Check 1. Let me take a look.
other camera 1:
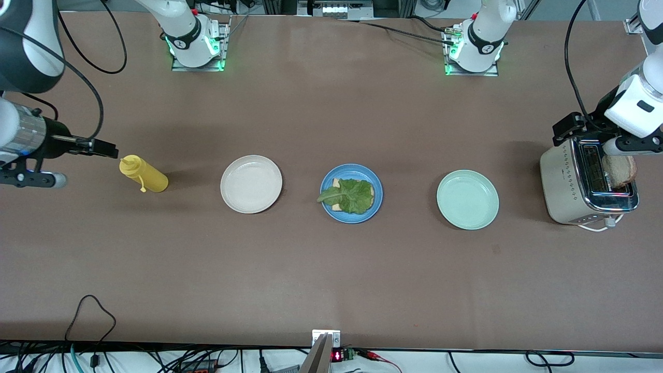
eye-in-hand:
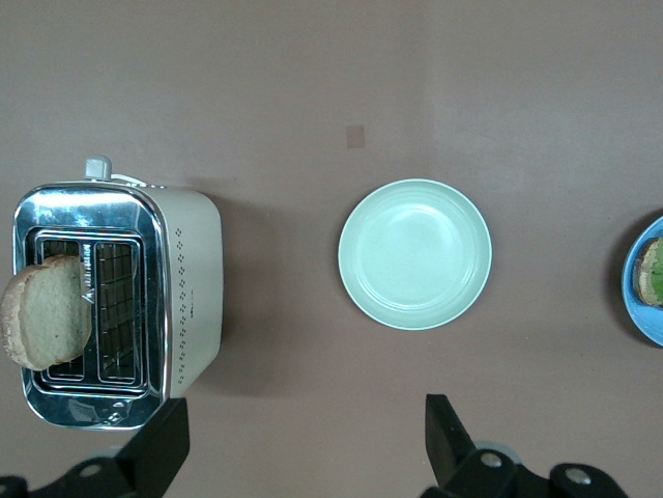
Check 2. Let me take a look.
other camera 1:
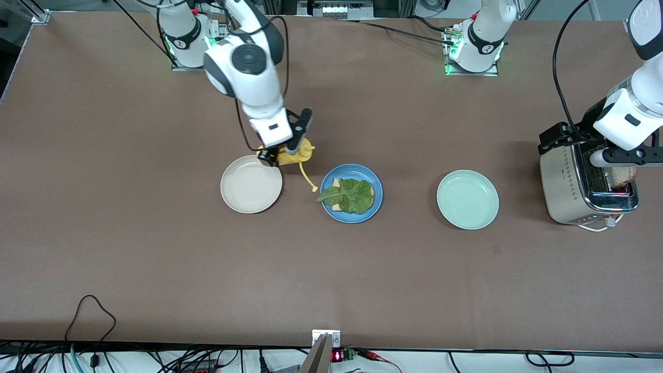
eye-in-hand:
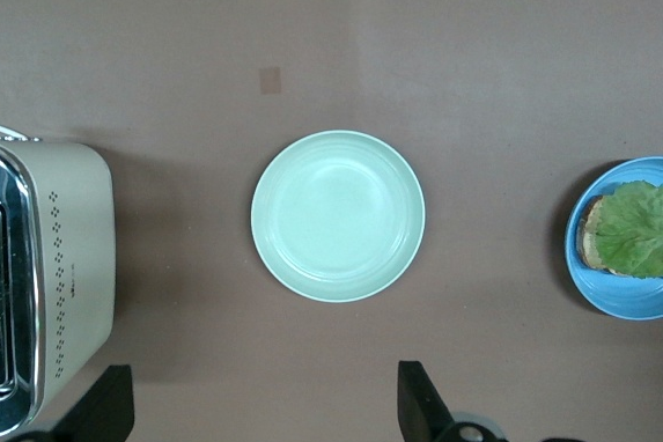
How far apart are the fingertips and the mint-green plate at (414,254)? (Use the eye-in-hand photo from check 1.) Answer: 15.8 inches
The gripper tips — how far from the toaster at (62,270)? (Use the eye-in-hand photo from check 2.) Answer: 11.8 inches
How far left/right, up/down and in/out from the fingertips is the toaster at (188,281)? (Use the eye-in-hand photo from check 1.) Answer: 5.8 inches left, then 0.4 inches up, then 10.4 inches forward
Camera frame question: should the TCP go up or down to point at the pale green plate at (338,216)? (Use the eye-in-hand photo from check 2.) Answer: up
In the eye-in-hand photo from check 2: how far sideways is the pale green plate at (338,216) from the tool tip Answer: 2.3 inches right
